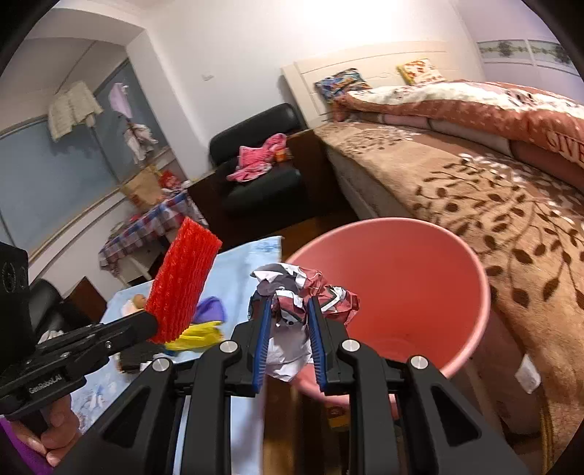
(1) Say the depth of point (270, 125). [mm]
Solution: 1592 mm
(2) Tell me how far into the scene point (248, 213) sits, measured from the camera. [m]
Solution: 1.443 m
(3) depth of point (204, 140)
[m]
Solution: 1.811 m
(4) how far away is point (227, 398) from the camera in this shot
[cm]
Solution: 6.1 cm
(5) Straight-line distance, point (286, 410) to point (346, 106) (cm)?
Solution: 156.8 cm
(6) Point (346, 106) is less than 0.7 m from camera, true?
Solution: No
